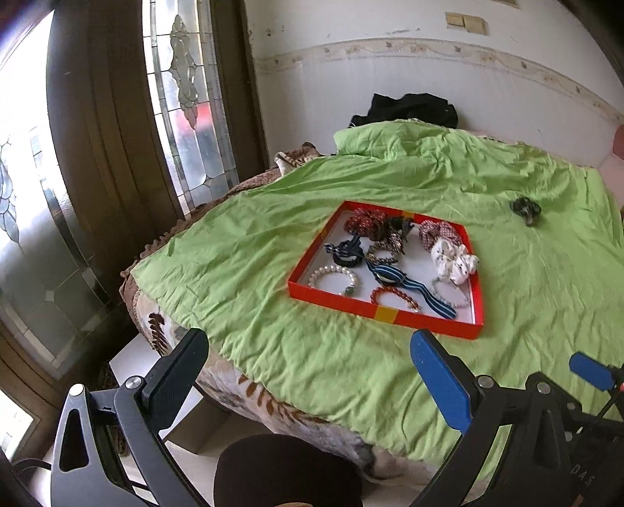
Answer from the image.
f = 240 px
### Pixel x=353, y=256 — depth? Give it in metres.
about 0.365 m

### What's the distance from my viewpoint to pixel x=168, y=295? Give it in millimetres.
about 360 mm

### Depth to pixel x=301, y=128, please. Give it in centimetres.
about 111.1 cm

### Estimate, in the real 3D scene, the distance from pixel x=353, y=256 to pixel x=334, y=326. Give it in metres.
about 0.128 m

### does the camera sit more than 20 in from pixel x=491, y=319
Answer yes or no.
no

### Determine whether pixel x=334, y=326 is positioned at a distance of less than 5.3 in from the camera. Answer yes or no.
no

